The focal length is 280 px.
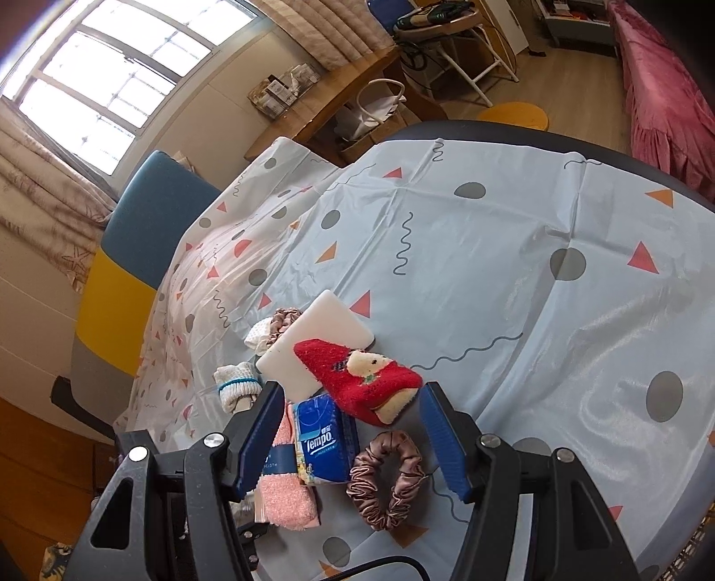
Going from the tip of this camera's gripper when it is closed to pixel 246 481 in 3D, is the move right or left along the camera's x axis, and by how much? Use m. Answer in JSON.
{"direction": "left", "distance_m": 0.032}

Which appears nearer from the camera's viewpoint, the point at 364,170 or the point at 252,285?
the point at 364,170

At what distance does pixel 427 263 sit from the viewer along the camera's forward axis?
231mm

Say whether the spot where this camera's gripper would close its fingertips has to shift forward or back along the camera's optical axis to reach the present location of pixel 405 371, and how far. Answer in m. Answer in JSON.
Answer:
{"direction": "forward", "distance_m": 0.051}

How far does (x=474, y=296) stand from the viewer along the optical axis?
192 millimetres

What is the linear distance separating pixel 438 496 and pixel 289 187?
1.956ft

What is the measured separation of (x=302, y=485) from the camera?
0.195 m

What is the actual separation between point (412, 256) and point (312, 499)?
23.6 centimetres

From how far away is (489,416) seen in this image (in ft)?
0.501

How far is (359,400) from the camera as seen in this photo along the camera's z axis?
17.1 centimetres

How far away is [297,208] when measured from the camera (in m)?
0.441

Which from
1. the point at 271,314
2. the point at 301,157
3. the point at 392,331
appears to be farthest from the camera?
the point at 301,157

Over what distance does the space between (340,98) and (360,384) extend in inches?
28.11

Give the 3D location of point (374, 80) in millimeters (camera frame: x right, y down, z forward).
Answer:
(66, -648, 564)

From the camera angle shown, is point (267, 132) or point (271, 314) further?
point (267, 132)

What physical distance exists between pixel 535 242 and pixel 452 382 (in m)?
0.125

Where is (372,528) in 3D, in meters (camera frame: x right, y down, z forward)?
(0.015, 0.152, 0.148)

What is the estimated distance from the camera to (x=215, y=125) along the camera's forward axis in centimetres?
83.9

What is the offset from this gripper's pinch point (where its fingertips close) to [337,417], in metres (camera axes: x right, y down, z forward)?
(-0.011, 0.044, 0.071)

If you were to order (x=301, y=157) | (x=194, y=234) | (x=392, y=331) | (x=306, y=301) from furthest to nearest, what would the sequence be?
(x=194, y=234)
(x=301, y=157)
(x=306, y=301)
(x=392, y=331)

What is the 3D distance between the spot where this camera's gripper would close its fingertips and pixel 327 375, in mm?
69

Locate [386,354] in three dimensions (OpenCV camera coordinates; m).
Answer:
(0.029, 0.035, 0.223)

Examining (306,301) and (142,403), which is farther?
(142,403)

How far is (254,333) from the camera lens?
28.0 cm

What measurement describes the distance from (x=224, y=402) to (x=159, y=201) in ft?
2.503

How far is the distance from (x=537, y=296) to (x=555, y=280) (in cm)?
1.9

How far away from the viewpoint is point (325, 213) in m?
0.360
